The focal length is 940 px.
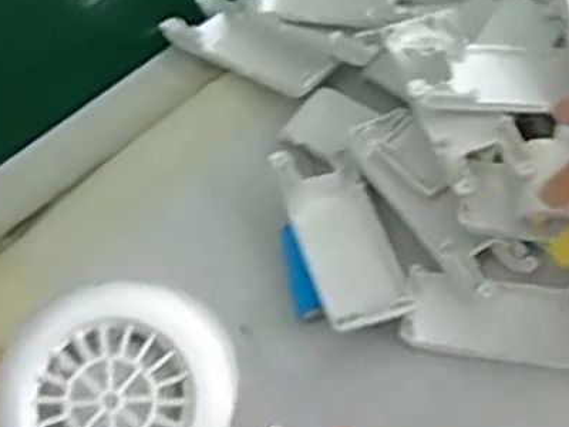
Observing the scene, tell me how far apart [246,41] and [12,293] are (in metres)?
0.183

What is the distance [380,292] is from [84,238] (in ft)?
0.485

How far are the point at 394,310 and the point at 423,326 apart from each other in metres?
0.019

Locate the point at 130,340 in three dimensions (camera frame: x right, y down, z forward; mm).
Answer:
(-38, 32, 241)

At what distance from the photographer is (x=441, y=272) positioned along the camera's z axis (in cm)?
43.5

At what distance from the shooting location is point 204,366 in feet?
0.784

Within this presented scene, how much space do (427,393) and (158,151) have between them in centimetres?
19.2

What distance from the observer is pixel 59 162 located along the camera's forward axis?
489mm

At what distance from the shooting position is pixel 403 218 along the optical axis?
444 millimetres

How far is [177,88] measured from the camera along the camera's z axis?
517mm

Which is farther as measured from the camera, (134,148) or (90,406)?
(134,148)

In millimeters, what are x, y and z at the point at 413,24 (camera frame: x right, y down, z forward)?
(65, -96, 471)

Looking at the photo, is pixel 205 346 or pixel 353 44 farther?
pixel 353 44

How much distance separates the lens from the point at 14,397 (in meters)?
0.238

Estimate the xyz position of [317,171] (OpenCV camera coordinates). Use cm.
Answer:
(1.7, -2.1, 46.5)

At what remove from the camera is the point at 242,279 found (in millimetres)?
458

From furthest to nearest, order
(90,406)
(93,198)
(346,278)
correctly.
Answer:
(93,198) > (346,278) > (90,406)

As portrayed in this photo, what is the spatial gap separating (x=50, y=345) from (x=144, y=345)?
0.022 m

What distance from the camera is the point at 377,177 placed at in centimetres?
45.2

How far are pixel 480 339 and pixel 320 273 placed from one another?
77 millimetres

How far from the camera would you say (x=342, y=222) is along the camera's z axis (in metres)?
0.442

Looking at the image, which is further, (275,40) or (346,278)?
(275,40)

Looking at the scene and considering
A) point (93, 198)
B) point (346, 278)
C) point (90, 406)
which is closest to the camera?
point (90, 406)
